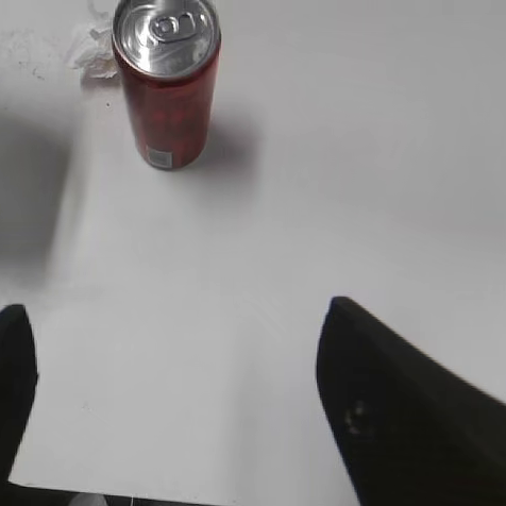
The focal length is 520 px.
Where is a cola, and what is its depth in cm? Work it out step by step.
Location: (166, 84)
Endpoints: (123, 85), (214, 85)
Span in pixels = 214 - 123 = 91 px
True span ≈ 4.9 cm
Depth = focal length × true span / span in pixels = 520 × 4.9 / 91 = 28.0 cm
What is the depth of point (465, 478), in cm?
6.6
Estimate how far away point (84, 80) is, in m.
0.407
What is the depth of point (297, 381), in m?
0.371
